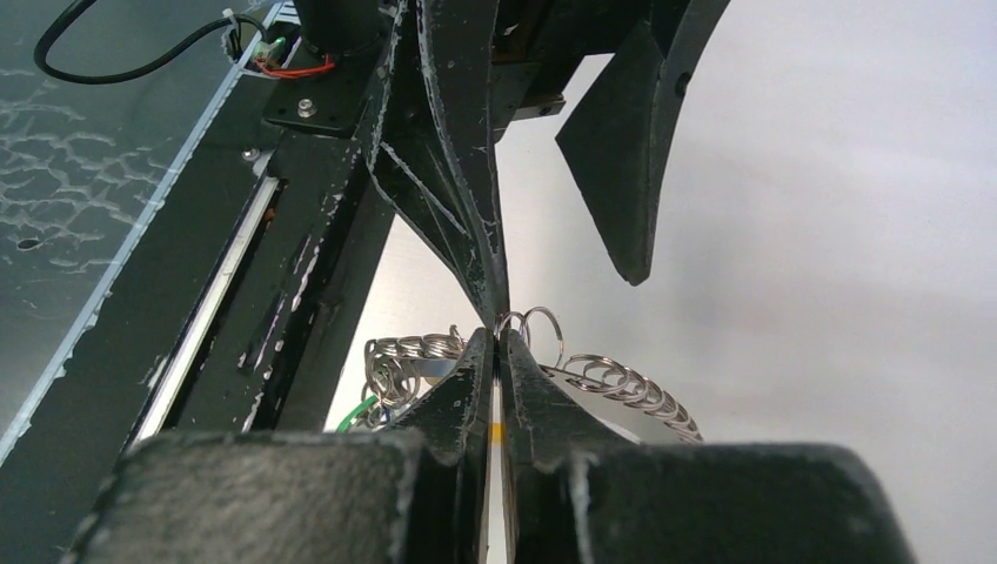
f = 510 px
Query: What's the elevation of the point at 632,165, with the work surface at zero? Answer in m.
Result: 0.137 metres
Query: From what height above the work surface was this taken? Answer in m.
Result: 0.290 metres
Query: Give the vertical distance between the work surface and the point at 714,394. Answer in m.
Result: 0.000 metres
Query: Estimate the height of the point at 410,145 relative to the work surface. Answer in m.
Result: 0.154 metres
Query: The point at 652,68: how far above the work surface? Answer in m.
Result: 0.168 metres
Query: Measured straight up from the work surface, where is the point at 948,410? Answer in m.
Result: 0.000 metres
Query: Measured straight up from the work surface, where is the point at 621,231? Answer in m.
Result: 0.113 metres
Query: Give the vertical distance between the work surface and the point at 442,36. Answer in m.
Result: 0.204 metres
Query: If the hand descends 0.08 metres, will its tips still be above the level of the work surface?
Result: yep
